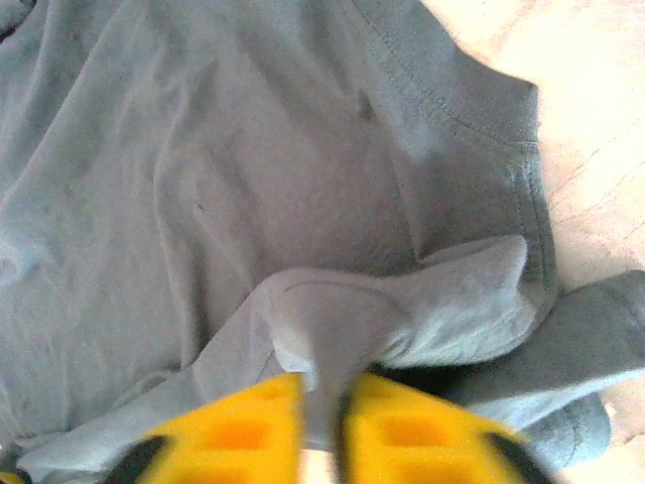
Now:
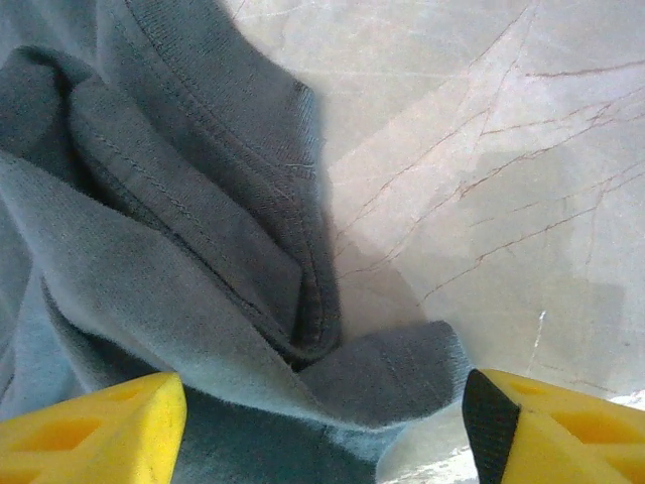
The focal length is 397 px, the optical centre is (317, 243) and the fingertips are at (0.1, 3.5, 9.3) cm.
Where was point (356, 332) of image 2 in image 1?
[569, 264]
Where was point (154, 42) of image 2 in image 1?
[398, 63]
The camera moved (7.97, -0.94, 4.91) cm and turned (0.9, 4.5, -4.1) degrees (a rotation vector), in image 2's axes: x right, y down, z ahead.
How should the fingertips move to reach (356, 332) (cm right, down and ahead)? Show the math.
Same point in image 1: (569, 264)
Lens distortion: small
Corrected for the turn = (569, 264) rotated by (-0.9, -4.5, 4.1) degrees = (525, 285)
Shift in x = 525 - 356 = 169 px
Pixels from centre = 525 - 317 = 208 px
Depth = (focal length * move right - pixels from centre * move ahead) / shift = (397 * 7.97 - 208 * 4.91) / 169 = (3164.09 - 1021.28) / 169 = 2142.81 / 169 = 12.7 cm
Right of the camera = (x - centre x) * depth / focal length = (356 - 317) * 12.7 / 397 = 1.2 cm
Down from the camera = (y - centre y) * depth / focal length = (332 - 243) * 12.7 / 397 = 2.8 cm
From the fingertips = (right, down, depth) - fingertips = (1.2, 2.8, 12.7) - (0.1, 3.5, 9.3) = (1.1, -0.7, 3.4) cm
Between the fingers? no
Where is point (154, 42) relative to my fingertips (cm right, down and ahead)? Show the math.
Same point in image 1: (398, 63)
Lens distortion: small
Corrected for the turn = (398, 63) rotated by (-0.9, -4.5, 4.1) degrees = (378, 78)
Shift in x = 378 - 154 = 224 px
Pixels from centre = 378 - 317 = 61 px
Depth = (focal length * move right - pixels from centre * move ahead) / shift = (397 * 7.97 - 61 * 4.91) / 224 = (3164.09 - 299.51) / 224 = 2864.58 / 224 = 12.8 cm
Right of the camera = (x - centre x) * depth / focal length = (154 - 317) * 12.8 / 397 = -5.3 cm
Down from the camera = (y - centre y) * depth / focal length = (42 - 243) * 12.8 / 397 = -6.5 cm
From the fingertips = (right, down, depth) - fingertips = (-5.3, -6.5, 12.8) - (0.1, 3.5, 9.3) = (-5.4, -10.0, 3.5) cm
Between the fingers? no
